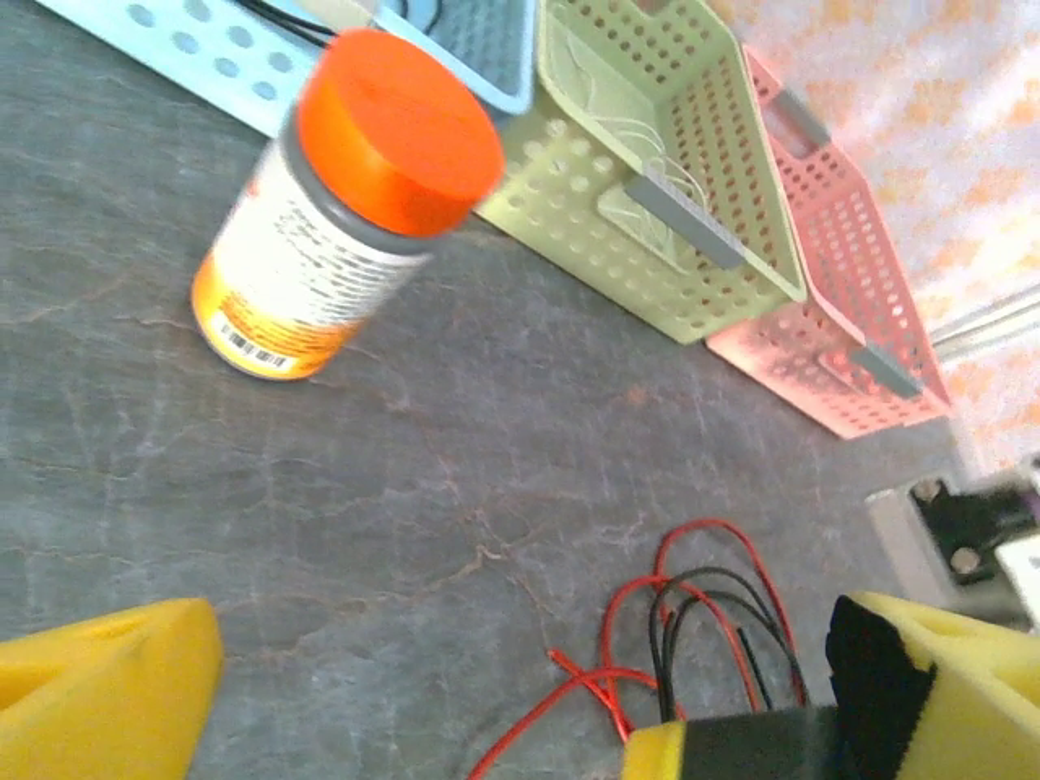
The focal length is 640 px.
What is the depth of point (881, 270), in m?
0.575
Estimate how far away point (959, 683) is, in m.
0.067
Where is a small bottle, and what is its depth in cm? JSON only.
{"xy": [384, 155], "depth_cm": 14.5}
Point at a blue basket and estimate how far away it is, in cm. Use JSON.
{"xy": [233, 57], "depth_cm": 23.0}
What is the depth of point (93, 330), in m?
0.192
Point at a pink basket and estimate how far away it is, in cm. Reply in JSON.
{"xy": [868, 377], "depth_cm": 44.5}
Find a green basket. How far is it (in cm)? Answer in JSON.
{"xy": [641, 134], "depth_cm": 51.2}
